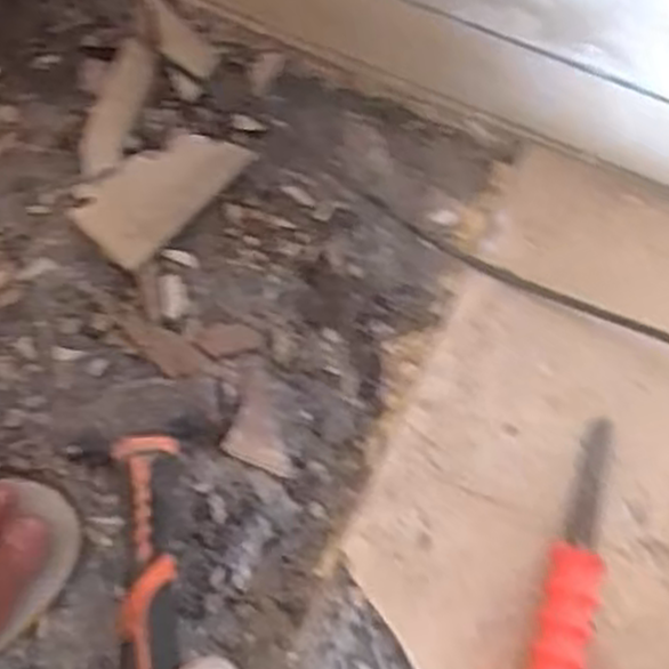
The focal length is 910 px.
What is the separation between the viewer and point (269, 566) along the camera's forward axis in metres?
0.607

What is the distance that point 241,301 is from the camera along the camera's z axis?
64.8 cm

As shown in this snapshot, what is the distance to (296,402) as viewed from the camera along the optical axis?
2.074 feet

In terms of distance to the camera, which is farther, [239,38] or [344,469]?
[239,38]

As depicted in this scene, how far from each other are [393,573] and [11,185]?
38.3cm

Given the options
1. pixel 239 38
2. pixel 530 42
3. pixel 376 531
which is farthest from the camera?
pixel 239 38

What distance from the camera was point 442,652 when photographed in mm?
573

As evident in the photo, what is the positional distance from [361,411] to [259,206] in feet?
0.548

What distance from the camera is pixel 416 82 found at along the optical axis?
2.133 feet

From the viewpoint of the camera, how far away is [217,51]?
2.285 ft

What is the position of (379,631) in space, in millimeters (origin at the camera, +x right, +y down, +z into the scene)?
(29, 183, 588)

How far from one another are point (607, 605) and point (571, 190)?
0.281 meters

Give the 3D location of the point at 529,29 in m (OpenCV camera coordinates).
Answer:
(0.119, -0.187, 0.537)

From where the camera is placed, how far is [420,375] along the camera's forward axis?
62.7cm

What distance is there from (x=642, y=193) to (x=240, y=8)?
1.082 feet

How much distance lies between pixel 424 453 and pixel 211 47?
0.349 metres

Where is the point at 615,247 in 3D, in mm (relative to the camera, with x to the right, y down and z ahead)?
(200, -62, 634)

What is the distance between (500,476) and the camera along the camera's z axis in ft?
1.973

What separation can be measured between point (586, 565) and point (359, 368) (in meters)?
0.195

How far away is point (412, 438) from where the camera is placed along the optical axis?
613 mm

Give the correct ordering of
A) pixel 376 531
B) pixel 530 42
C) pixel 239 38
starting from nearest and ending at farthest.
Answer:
pixel 530 42
pixel 376 531
pixel 239 38

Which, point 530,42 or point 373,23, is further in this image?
point 373,23

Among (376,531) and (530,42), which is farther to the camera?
(376,531)
